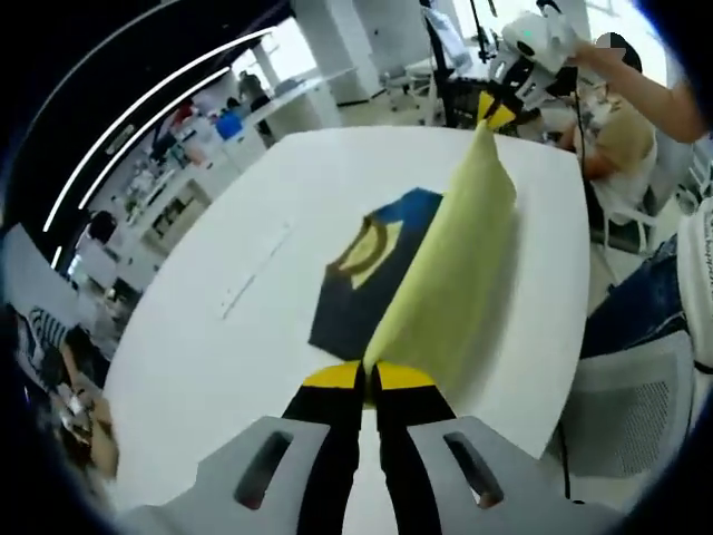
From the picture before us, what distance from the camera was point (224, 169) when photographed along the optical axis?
1846 mm

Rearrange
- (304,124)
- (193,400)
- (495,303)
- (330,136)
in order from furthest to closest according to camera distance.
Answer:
1. (304,124)
2. (330,136)
3. (193,400)
4. (495,303)

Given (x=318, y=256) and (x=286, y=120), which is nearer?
(x=318, y=256)

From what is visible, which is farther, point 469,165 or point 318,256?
point 318,256

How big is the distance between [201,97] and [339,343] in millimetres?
6505

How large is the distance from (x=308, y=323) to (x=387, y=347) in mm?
249

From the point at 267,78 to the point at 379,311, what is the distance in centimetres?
594.7

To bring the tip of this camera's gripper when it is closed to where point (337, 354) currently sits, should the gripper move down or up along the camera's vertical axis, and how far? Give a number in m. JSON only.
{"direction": "down", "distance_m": 0.074}

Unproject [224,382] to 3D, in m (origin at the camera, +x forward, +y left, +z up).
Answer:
(0.324, 0.250, -0.212)

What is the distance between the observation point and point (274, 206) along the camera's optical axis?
0.594 m

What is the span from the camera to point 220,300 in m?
0.449

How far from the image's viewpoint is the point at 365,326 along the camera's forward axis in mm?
316

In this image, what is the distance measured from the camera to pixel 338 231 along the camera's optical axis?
17.70 inches

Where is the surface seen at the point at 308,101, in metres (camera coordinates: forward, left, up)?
(2.345, 0.710, 1.968)

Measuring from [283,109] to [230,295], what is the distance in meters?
3.181

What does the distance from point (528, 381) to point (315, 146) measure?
2.866 feet

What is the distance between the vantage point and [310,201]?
0.548 m

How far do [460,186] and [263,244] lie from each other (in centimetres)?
44.9

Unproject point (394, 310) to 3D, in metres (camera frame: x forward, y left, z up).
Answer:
(0.139, -0.017, -0.028)

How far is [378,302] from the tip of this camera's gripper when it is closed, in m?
0.207

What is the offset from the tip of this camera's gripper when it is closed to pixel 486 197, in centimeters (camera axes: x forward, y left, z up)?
(10.1, -13.2, 12.1)

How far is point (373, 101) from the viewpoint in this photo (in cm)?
332.6

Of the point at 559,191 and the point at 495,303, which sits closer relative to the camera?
the point at 495,303

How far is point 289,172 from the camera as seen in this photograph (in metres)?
0.698

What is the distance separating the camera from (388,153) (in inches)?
22.72

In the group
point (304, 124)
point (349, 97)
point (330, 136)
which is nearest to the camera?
point (330, 136)

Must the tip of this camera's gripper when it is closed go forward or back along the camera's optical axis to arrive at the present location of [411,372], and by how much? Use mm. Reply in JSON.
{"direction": "back", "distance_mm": 27}
